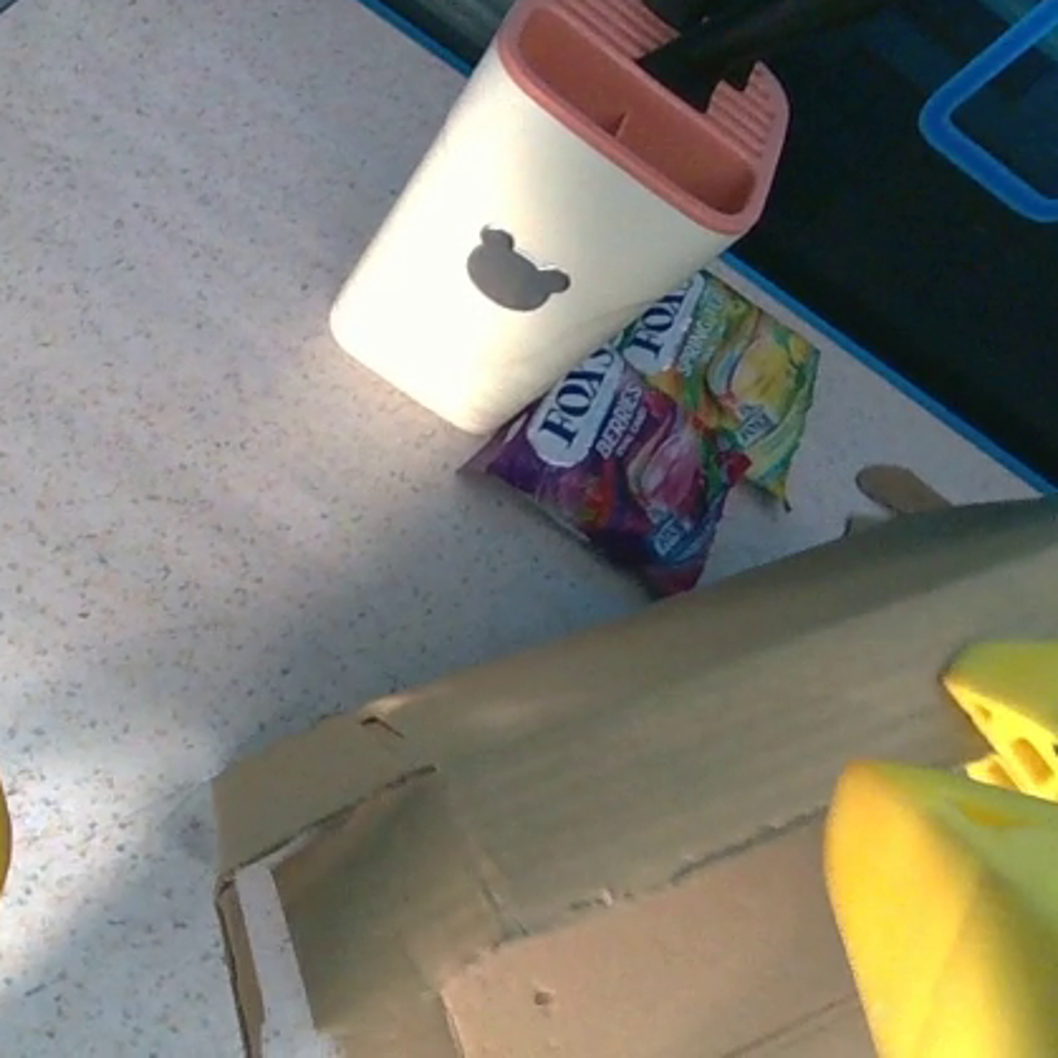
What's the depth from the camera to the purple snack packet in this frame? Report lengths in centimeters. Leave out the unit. 53.8
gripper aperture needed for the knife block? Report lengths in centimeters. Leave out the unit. 11.8
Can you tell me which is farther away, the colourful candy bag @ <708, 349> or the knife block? colourful candy bag
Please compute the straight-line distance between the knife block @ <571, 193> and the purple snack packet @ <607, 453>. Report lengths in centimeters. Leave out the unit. 18.0
